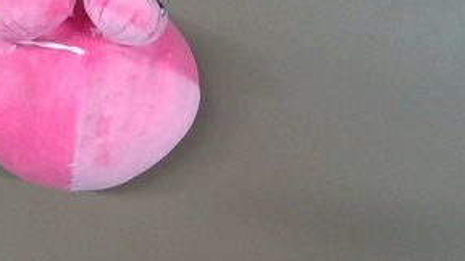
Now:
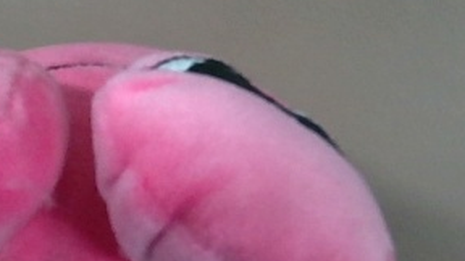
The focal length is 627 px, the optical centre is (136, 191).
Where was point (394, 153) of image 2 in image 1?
out of view
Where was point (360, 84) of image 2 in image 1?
out of view
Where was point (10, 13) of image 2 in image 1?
out of view
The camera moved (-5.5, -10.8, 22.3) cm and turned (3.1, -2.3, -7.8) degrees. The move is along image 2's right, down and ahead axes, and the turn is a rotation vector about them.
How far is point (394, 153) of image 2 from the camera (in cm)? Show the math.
Match in image 1: out of view, so can't triangulate
Depth by eye ~ 31.2 cm
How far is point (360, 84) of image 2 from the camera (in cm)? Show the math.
Match in image 1: out of view, so can't triangulate
Depth by eye ~ 30.6 cm
